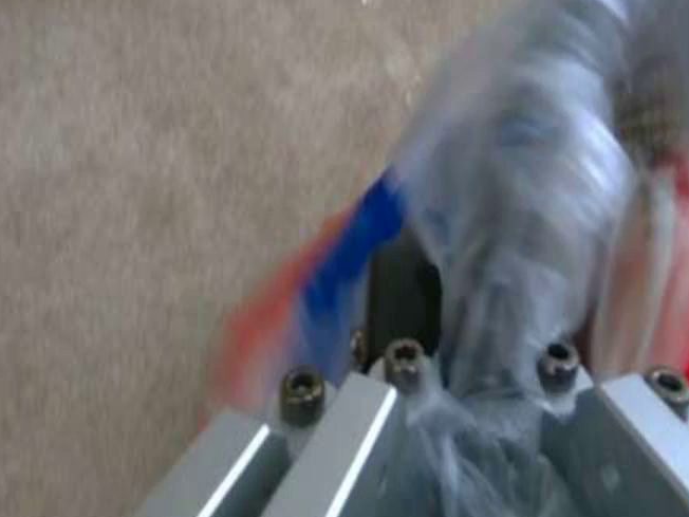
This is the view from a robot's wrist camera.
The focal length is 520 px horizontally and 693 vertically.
The distance between the camera and the spot at pixel column 269, row 244 comes out to forty-six centimetres.
The spot at pixel column 175, row 28 appears at a camera distance of fifty-two centimetres.
The spot at pixel column 123, row 196 lies at roughly forty-four centimetres from the camera.
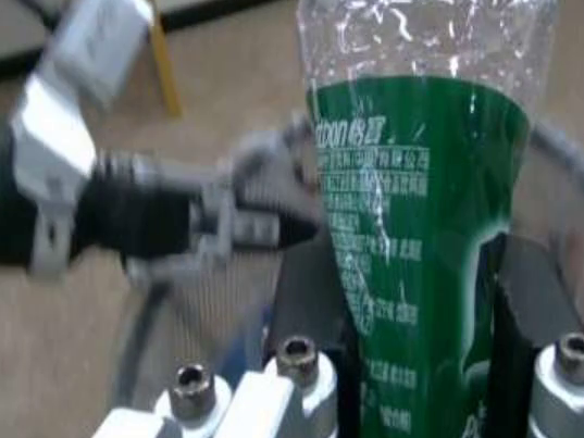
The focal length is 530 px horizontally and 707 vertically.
The distance between the camera and the spot at pixel column 0, row 305 comes out to ninety-one centimetres.
The spot at pixel column 99, row 79 appears at a camera distance of twenty-six centimetres.
The spot at pixel column 287, row 0 lies at roughly one hundred sixty-eight centimetres from the camera.
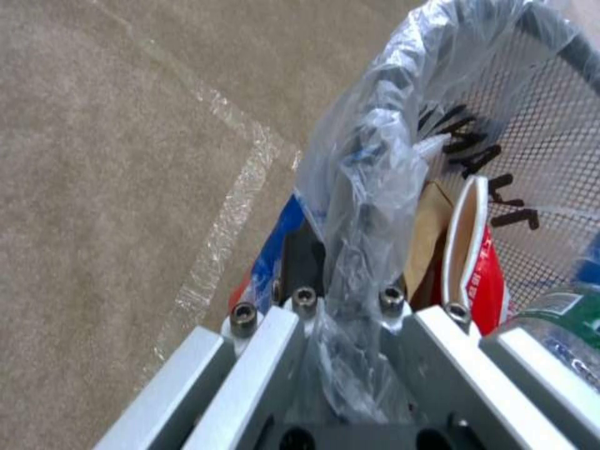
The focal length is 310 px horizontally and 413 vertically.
The distance between the camera and the spot at pixel column 300, row 87 comes out to sixty-seven centimetres.
The spot at pixel column 139, row 325 appears at a camera distance of thirty-nine centimetres.
The spot at pixel column 225, row 190 lies at roughly fifty-one centimetres from the camera.
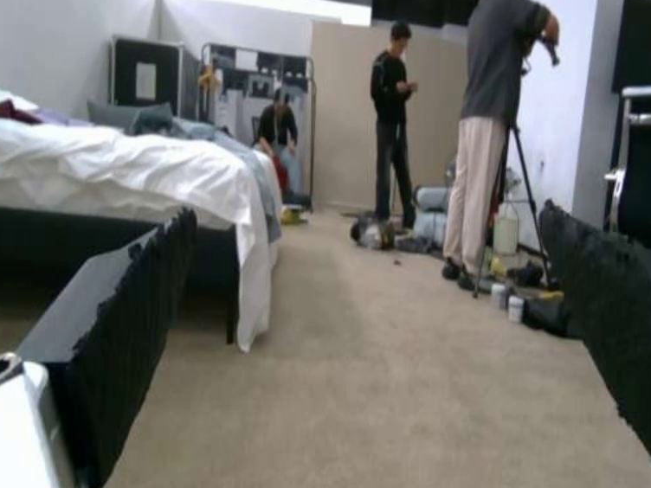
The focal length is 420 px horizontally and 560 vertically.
The distance between the camera and the spot at pixel column 349, row 77 comes out to five hundred fifty-seven centimetres.
The spot at pixel column 262, row 234 appears at a camera distance of one hundred sixty-three centimetres.
The spot at pixel column 505, row 115 lies at roughly two hundred fifty-seven centimetres from the camera.
